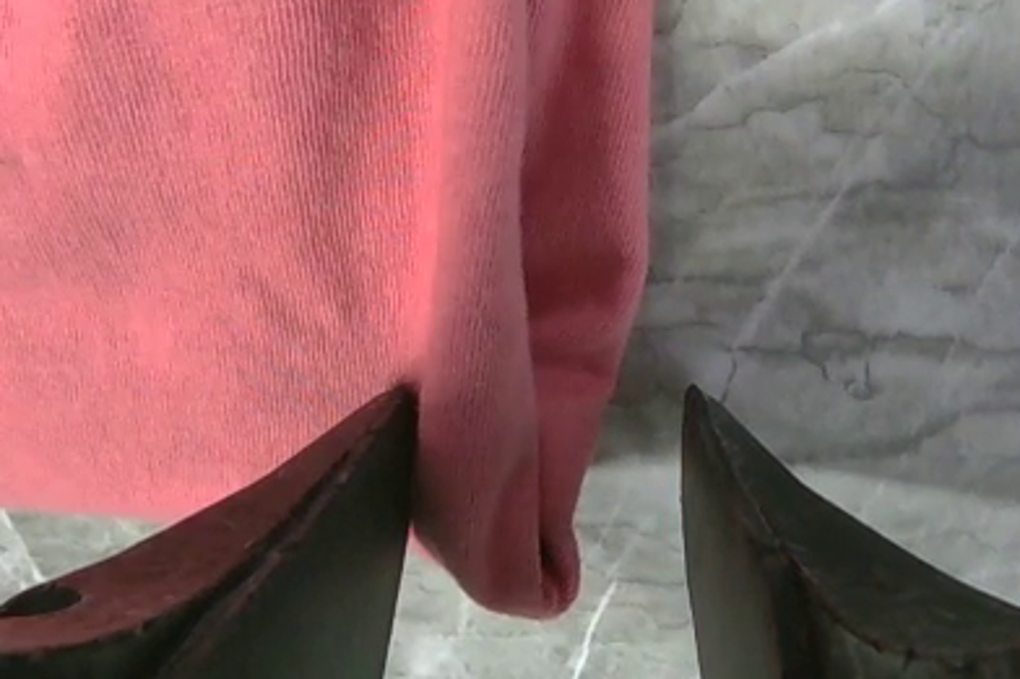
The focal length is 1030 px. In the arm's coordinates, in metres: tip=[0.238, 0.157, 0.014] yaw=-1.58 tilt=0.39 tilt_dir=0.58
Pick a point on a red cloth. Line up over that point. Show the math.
Red cloth: pixel (191, 19)
Going straight down, the gripper lands at: (543, 420)
Gap right in the picture ≈ -0.047 m
Gap up in the picture ≈ 0.056 m
Picture right, in the arm's axes = (cos(yaw), sin(yaw)) = (cos(-1.58), sin(-1.58)) = (-0.009, -1.000)
Picture up, in the arm's axes = (-sin(yaw), cos(yaw)) = (1.000, -0.009)
Move = gap right × picture right + gap up × picture up = -0.047 × (-0.009, -1.000) + 0.056 × (1.000, -0.009) = (0.056, 0.046) m
Goal = tip + move = (0.238, 0.157) + (0.056, 0.046) = (0.294, 0.203) m
Length of the move = √(0.056² + 0.046²) = 0.072 m
Already lined up (within 0.02 m)? 0.072 ≥ 0.02, so no
